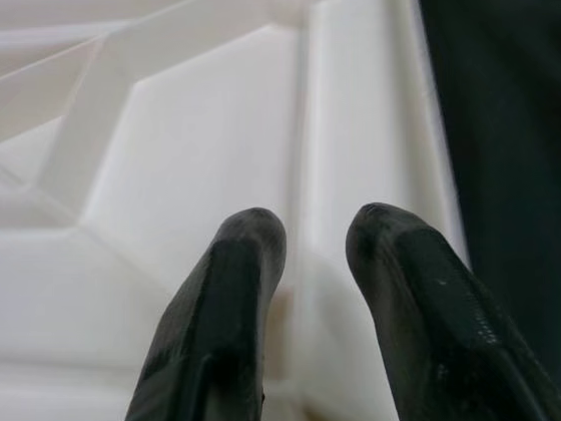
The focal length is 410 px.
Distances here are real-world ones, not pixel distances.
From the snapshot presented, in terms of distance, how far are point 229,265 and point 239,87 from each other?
0.451 feet

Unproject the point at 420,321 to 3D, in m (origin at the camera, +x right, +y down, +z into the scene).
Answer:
(0.022, 0.017, 0.063)

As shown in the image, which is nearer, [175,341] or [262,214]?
[175,341]

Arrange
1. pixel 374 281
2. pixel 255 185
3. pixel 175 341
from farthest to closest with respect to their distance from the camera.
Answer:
pixel 255 185, pixel 374 281, pixel 175 341

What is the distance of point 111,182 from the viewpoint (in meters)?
0.184

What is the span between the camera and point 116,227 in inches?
6.68

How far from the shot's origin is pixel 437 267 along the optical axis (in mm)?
65

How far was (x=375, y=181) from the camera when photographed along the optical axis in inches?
5.94

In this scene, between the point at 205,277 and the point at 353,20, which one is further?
the point at 353,20

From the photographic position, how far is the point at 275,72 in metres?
0.191

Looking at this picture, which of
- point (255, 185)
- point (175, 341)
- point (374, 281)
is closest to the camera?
point (175, 341)

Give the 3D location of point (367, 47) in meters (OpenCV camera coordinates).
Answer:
(0.042, -0.079, 0.195)

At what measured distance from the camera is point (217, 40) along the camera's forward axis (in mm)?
207

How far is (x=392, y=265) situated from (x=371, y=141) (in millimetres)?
100

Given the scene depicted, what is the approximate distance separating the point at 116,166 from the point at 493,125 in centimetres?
16.6

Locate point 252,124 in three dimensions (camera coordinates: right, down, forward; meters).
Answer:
(-0.012, -0.037, 0.176)

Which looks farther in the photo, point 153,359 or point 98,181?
point 98,181

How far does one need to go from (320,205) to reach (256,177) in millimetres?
30

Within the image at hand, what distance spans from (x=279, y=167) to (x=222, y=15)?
0.329ft

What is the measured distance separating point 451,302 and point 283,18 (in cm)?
19.3

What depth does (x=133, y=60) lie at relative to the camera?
0.209 meters

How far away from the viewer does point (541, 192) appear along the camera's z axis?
0.151 m

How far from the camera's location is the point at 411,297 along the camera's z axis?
6.4cm
